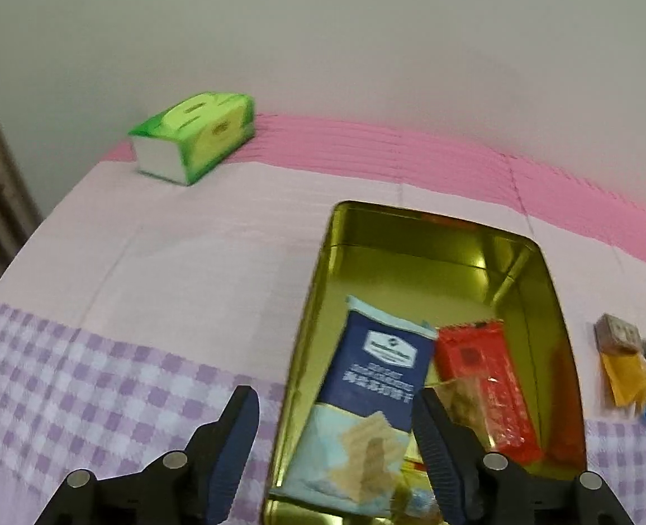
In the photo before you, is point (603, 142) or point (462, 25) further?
point (603, 142)

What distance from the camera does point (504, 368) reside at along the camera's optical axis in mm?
206

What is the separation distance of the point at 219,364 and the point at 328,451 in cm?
10.3

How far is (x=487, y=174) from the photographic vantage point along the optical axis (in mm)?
405

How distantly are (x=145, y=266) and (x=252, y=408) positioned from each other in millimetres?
222

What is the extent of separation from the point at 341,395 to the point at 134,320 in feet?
0.566

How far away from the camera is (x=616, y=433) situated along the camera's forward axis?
0.577 feet

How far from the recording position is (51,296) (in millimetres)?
249

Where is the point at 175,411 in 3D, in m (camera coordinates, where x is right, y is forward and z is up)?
(-0.095, 0.191, -0.092)

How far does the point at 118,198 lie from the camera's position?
0.347 meters

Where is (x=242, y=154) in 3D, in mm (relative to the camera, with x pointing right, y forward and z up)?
(-99, 406, 135)

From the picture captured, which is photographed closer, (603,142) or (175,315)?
(175,315)

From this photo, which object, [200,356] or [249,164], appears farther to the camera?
[249,164]

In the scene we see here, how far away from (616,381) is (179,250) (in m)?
0.398

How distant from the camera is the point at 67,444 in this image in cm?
16.3

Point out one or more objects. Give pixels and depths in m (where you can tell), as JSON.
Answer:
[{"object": "green tissue pack", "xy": [195, 137], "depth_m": 0.336}, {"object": "blue cracker pack", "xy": [370, 389], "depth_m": 0.168}, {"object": "red packet", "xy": [488, 383]}, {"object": "gold tin", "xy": [565, 367], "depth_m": 0.179}]

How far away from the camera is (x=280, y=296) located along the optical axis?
0.259 m

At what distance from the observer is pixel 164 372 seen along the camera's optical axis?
0.682 ft
